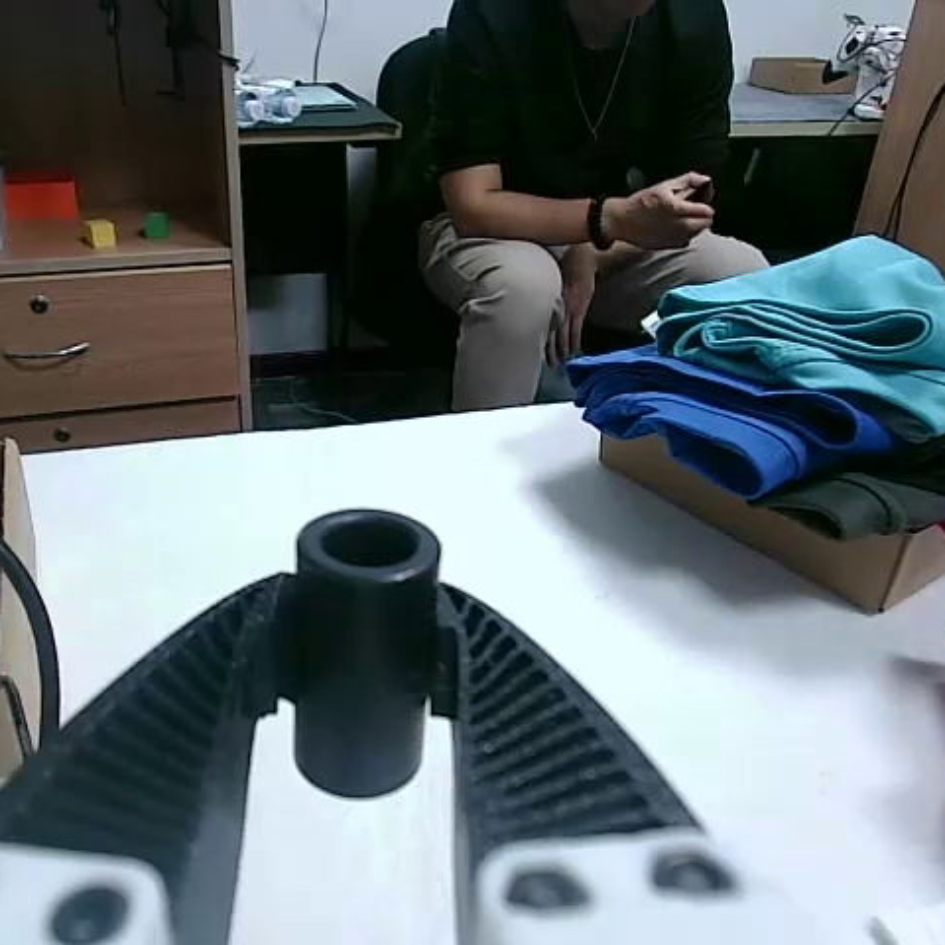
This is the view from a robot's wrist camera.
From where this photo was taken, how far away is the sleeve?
The depth of the sleeve is 121 mm.

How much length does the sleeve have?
The estimate for the length of the sleeve is 43 mm.

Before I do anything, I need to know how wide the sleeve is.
The sleeve is roughly 21 mm across.

